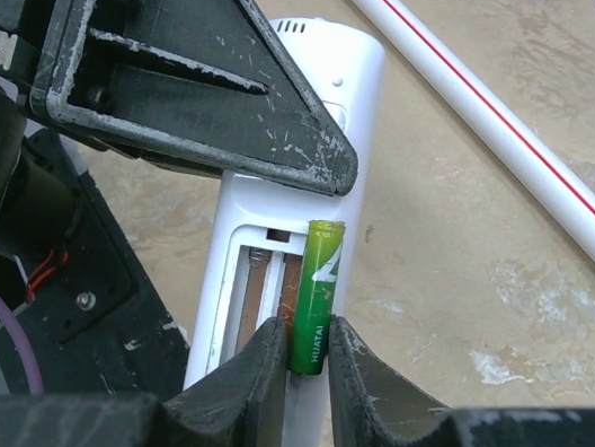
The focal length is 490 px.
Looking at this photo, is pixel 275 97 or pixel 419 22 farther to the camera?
pixel 419 22

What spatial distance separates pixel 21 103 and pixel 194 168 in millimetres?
54

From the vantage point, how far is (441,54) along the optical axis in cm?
33.6

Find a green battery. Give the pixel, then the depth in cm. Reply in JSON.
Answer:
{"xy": [318, 292], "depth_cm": 13.6}

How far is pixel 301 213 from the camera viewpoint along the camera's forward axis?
146 mm

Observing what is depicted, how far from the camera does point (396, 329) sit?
292 mm

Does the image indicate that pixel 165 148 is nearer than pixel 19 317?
Yes

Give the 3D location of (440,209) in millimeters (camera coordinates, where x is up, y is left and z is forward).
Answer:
(9, -93, 316)

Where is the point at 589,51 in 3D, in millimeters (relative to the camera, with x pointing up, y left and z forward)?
(119, -203, 335)

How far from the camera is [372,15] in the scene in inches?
14.95

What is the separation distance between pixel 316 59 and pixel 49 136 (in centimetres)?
36.4

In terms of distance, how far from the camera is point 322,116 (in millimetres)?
138

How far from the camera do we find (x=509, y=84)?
0.341m

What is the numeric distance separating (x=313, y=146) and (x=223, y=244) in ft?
0.131

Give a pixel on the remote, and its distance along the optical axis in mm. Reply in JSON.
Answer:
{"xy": [355, 89], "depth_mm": 148}

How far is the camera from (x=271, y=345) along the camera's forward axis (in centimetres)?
11.2

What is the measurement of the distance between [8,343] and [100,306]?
0.264ft

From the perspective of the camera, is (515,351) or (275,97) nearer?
(275,97)

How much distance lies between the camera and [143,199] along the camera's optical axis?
387mm
